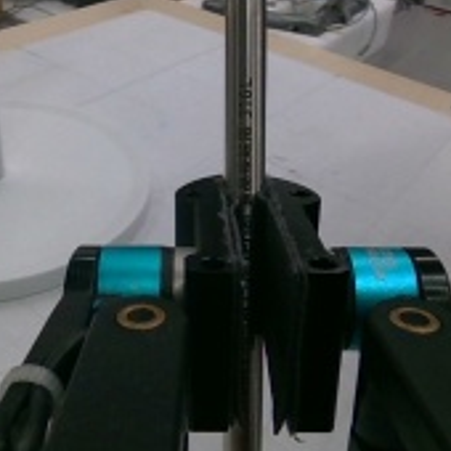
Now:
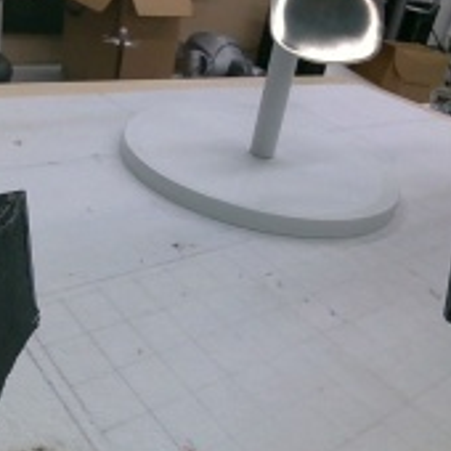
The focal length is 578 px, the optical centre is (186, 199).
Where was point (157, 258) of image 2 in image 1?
out of view
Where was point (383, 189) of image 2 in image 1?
[130, 192]
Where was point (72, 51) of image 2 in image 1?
out of view
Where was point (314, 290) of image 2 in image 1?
hidden
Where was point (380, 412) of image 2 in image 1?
out of view
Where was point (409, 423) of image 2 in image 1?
out of view
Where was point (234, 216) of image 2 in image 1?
out of view
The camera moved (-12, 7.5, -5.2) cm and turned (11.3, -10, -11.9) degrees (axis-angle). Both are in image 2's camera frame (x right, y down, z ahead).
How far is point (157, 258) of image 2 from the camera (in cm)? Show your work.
Same point in image 1: out of view, so can't triangulate
Depth by eye ≈ 30.3 cm
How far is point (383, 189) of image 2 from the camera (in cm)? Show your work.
Same point in image 1: (130, 192)
Lens distortion: small
Without the rotation = (130, 192) rotated by (-11.3, 10, 11.9) degrees = (221, 306)
Disparity in x = 221 − 383 = -162 px
Pixels from centre = 221 − 186 = 35 px
Depth = (focal length × move right − pixels from centre × move ahead) ÷ disparity = (578 × (-12) − 35 × (-5.2)) ÷ (-162) = (-6936 − (-182)) ÷ (-162) = -6754 ÷ (-162) = 41.7 cm
